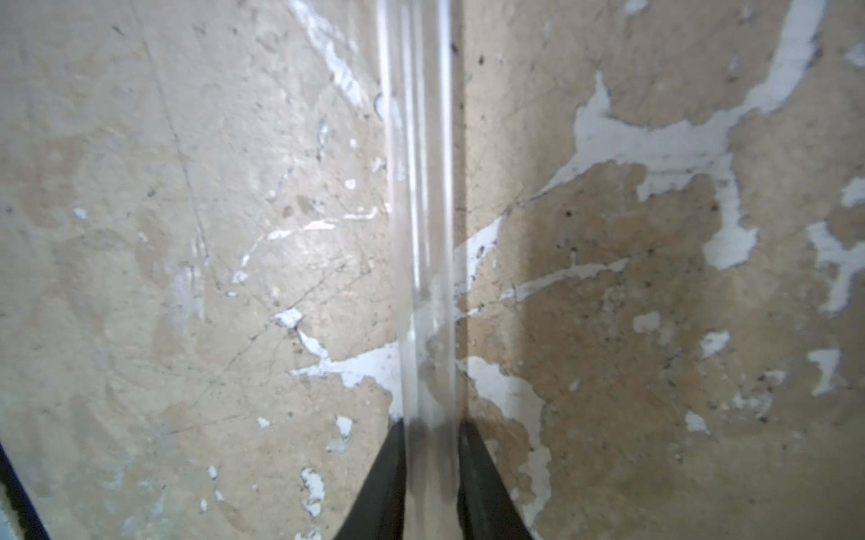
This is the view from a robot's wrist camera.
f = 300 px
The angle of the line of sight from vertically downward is 17°.
